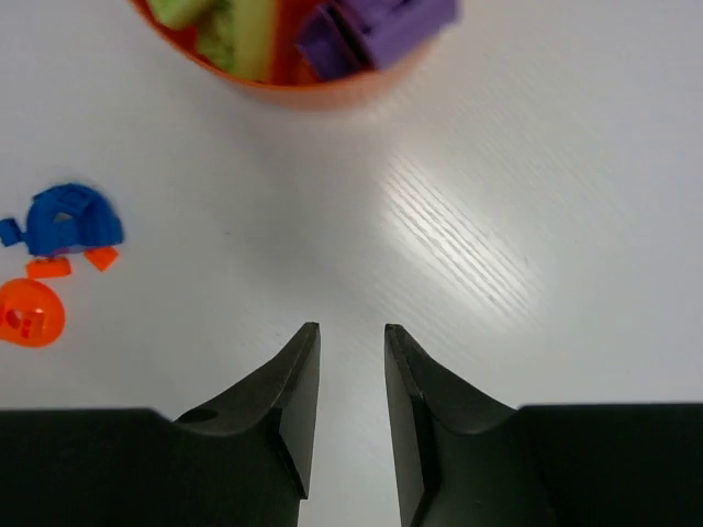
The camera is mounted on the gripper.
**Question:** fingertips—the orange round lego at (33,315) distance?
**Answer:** 23.9 cm

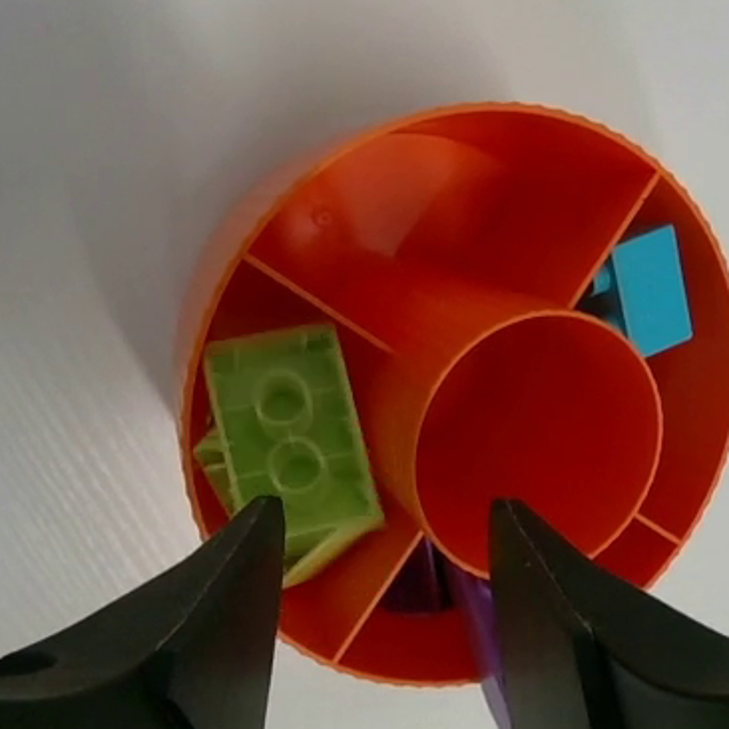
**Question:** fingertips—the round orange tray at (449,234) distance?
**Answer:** 13.3 cm

